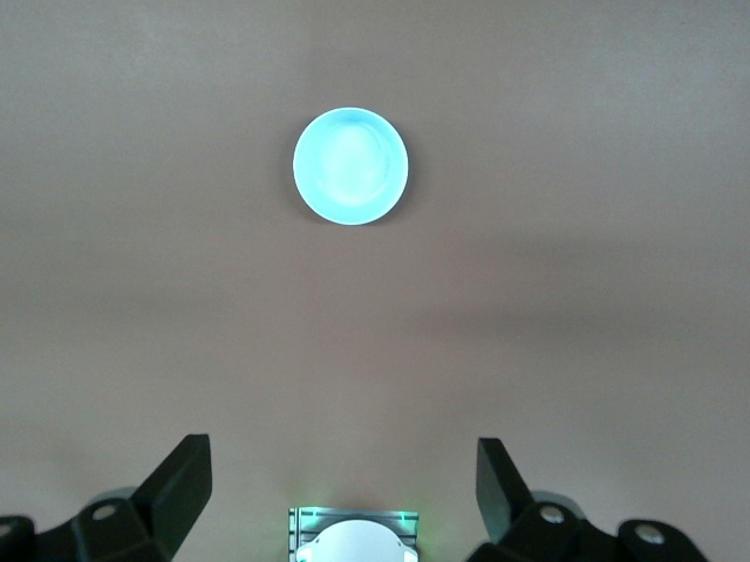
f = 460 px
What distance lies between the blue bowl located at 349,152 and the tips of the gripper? 15.7 inches from the fingertips.
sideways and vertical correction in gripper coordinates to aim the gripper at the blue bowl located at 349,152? The gripper should go 0.7 inches to the left and 6.4 inches up.
